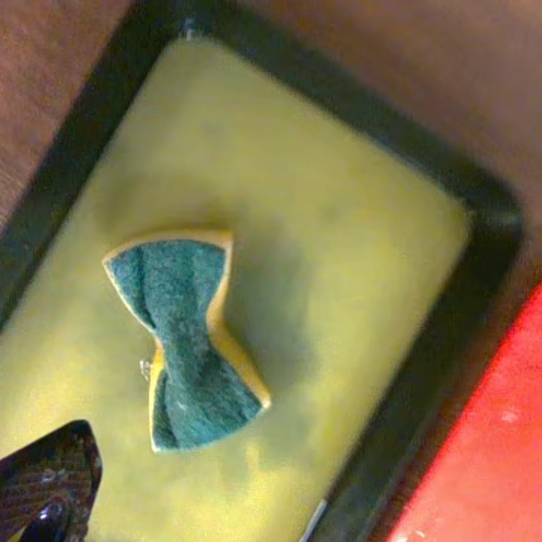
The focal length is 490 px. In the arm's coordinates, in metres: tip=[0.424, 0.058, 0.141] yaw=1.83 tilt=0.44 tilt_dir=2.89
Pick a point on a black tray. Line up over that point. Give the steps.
Black tray: at (161, 21)
Going straight down, the gripper lands at: (272, 316)
Error right in the picture ≈ -0.048 m
Error up in the picture ≈ 0.130 m
Picture right, in the arm's axes = (cos(yaw), sin(yaw)) = (cos(1.83), sin(1.83)) = (-0.256, 0.967)
Picture up, in the arm's axes = (-sin(yaw), cos(yaw)) = (-0.967, -0.256)
Move = error right * picture right + error up * picture up = -0.048 * (-0.256, 0.967) + 0.130 * (-0.967, -0.256) = (-0.113, -0.080) m
Target = tip + move = (0.424, 0.058) + (-0.113, -0.080) = (0.311, -0.022) m
Length of the move = sqrt((-0.113)^2 + (-0.080)^2) = 0.138 m
Already lined up (within 0.02 m)? 0.138 >= 0.02, so no
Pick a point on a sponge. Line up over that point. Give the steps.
Sponge: at (167, 270)
Going straight down, the gripper lands at: (272, 316)
Error right in the picture ≈ -0.045 m
Error up in the picture ≈ 0.025 m
Picture right, in the arm's axes = (cos(yaw), sin(yaw)) = (cos(1.83), sin(1.83)) = (-0.256, 0.967)
Picture up, in the arm's axes = (-sin(yaw), cos(yaw)) = (-0.967, -0.256)
Move = error right * picture right + error up * picture up = -0.045 * (-0.256, 0.967) + 0.025 * (-0.967, -0.256) = (-0.013, -0.050) m
Target = tip + move = (0.424, 0.058) + (-0.013, -0.050) = (0.411, 0.008) m
Length of the move = sqrt((-0.013)^2 + (-0.050)^2) = 0.052 m
Already lined up (within 0.02 m)? 0.052 >= 0.02, so no
